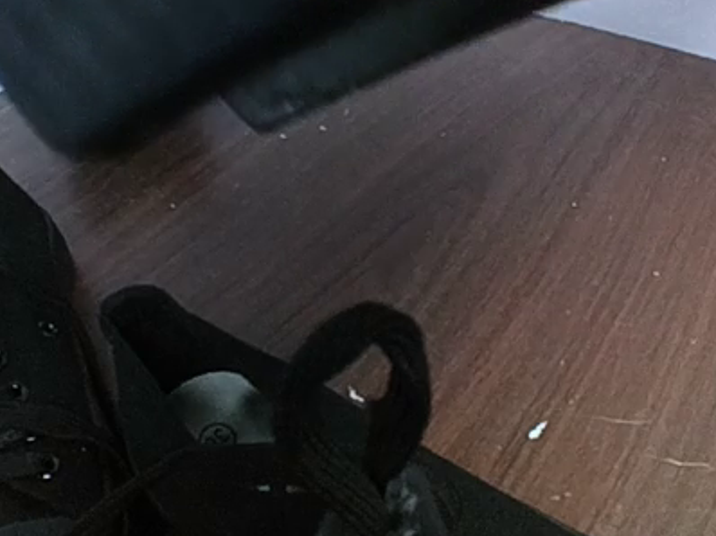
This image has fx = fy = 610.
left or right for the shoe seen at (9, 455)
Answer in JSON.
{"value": "left"}
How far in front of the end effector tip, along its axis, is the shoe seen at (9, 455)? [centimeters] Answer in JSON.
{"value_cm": 3.5}
